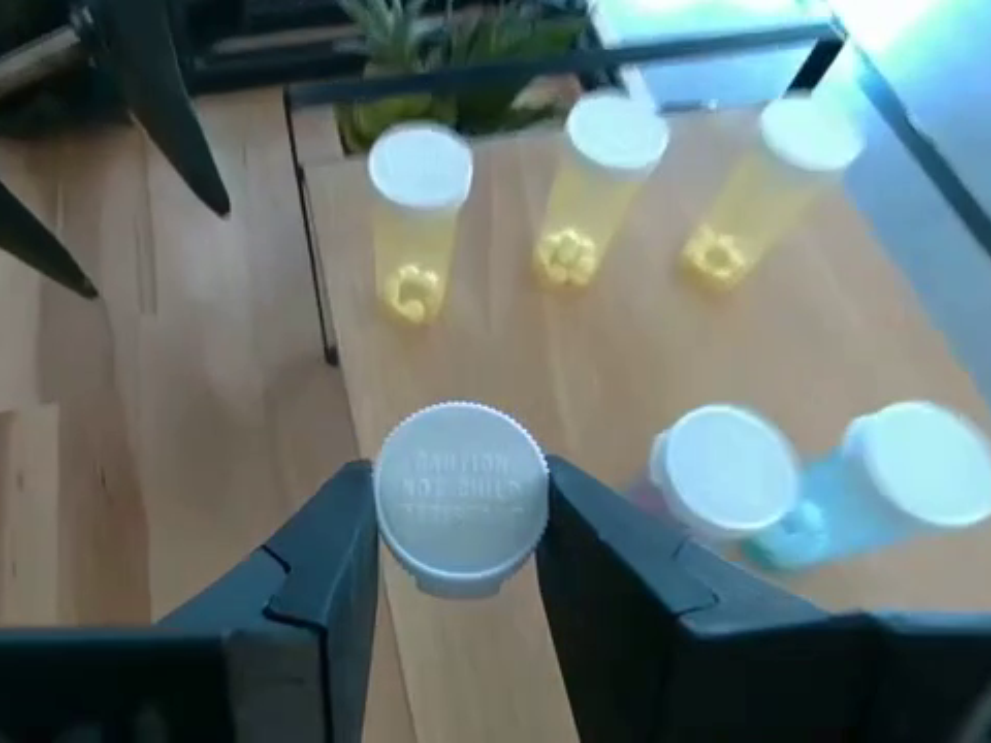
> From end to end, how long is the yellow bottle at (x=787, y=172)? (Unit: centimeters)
It comes to about 6.1 cm.
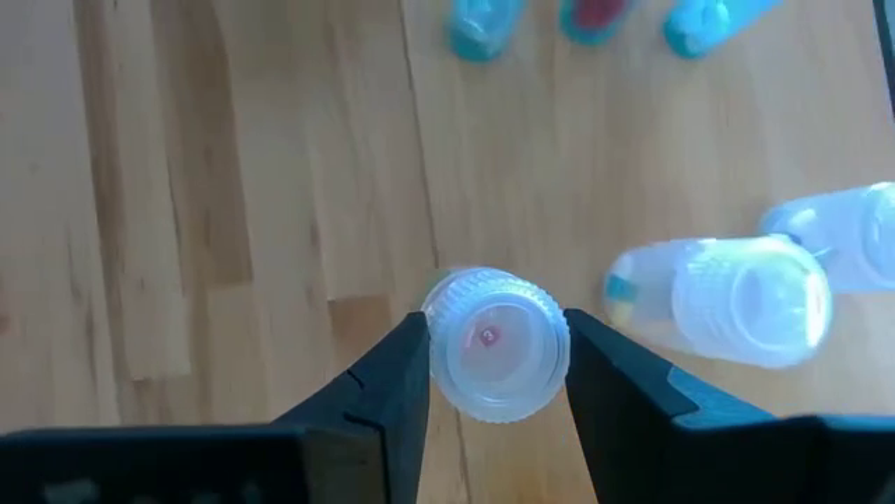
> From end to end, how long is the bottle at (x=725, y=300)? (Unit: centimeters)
It comes to about 6.4 cm.
